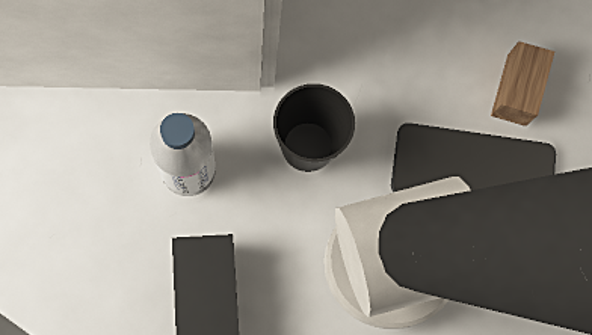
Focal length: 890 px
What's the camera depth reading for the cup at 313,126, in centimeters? 93.5
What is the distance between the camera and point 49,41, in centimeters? 80.6
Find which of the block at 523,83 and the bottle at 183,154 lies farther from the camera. block
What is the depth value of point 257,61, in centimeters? 85.7
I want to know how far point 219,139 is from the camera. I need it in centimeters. 93.1
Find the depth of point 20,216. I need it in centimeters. 90.0
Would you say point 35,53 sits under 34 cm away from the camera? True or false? false
